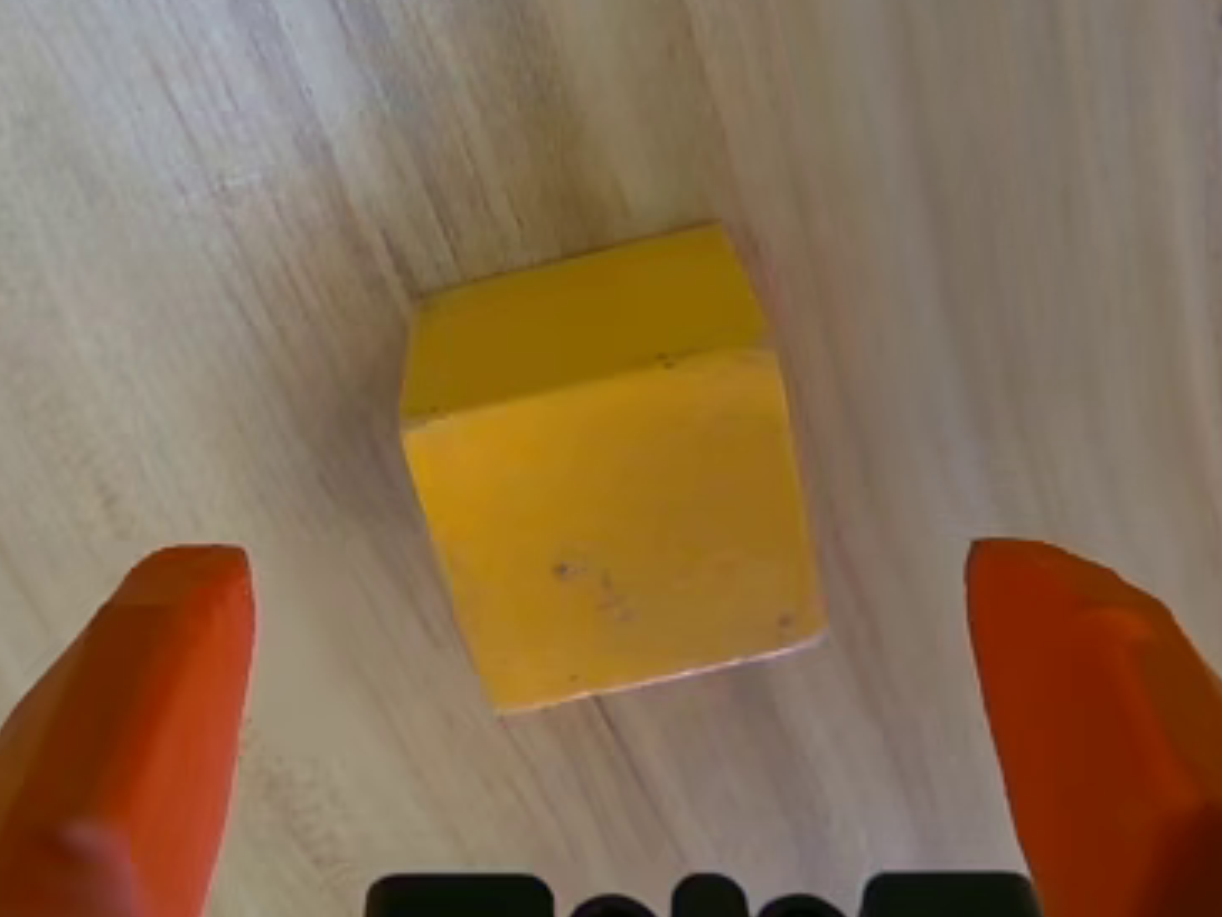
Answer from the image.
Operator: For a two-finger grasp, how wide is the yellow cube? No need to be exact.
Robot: It's about 4 centimetres across.
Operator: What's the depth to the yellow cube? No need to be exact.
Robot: Approximately 14 centimetres.
